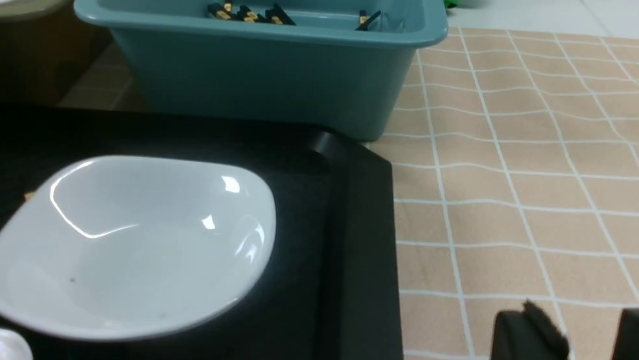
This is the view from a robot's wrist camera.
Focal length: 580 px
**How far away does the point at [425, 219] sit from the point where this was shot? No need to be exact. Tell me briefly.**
The camera is 0.35 meters from the point at [425, 219].

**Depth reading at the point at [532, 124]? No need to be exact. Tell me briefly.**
Looks like 0.45 meters.

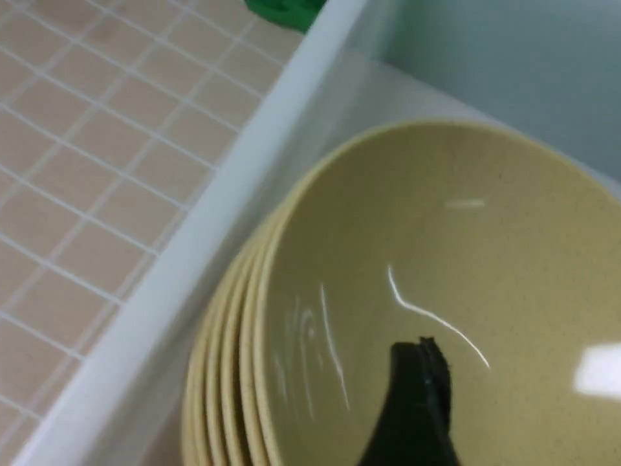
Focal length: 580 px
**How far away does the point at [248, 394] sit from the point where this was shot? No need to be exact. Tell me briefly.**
The camera is 0.16 meters from the point at [248, 394].

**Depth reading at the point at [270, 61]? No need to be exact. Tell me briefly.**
Looks like 0.48 meters.

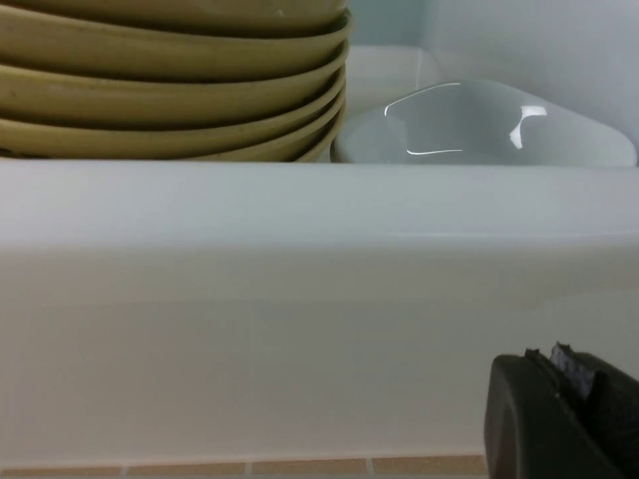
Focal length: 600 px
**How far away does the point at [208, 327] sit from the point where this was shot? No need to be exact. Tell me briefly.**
The camera is 0.16 meters from the point at [208, 327].

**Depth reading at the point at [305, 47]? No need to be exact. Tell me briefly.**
Looks like 0.24 meters.

